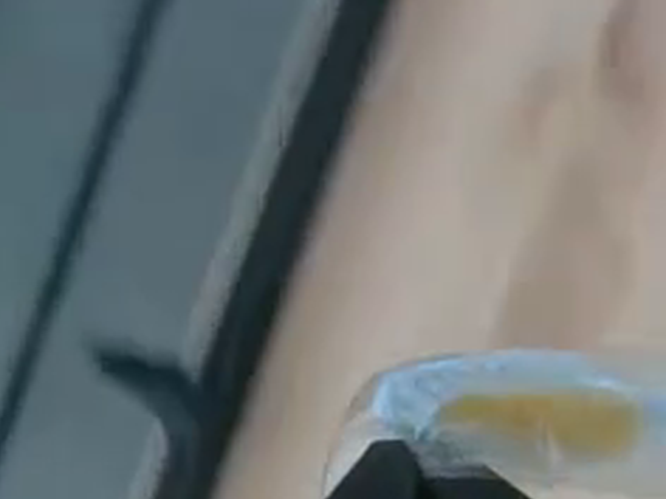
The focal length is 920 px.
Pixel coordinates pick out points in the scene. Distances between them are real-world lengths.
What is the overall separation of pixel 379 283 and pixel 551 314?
0.073 metres

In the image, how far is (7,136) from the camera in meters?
2.312

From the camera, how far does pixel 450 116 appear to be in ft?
1.152

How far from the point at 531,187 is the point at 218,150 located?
153.5 centimetres

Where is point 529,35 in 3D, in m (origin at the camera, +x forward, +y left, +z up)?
(0.339, -0.072, 0.078)

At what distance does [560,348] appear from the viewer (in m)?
0.297

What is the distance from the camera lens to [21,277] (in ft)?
6.963

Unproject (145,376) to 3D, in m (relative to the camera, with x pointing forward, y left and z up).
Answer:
(0.371, 0.077, -0.052)

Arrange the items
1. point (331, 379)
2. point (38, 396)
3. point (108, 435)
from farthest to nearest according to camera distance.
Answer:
point (38, 396) → point (108, 435) → point (331, 379)

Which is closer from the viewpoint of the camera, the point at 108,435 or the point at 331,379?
the point at 331,379

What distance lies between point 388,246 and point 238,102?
150.4 centimetres

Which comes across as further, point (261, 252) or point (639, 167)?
point (261, 252)

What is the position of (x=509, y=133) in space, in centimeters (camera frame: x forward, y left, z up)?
(33.3, -6.4, 4.1)

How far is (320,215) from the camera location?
1.241ft

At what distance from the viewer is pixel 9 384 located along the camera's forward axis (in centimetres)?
203.3

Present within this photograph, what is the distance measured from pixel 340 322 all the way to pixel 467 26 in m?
0.125

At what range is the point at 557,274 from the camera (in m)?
0.305

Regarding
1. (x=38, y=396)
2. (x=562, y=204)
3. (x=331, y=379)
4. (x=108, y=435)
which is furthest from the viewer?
(x=38, y=396)

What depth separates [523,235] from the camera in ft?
1.042

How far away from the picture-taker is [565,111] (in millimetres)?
321

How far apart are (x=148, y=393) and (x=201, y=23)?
5.537 ft

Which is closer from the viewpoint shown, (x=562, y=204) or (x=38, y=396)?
(x=562, y=204)

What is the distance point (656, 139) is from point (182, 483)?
22.2 centimetres
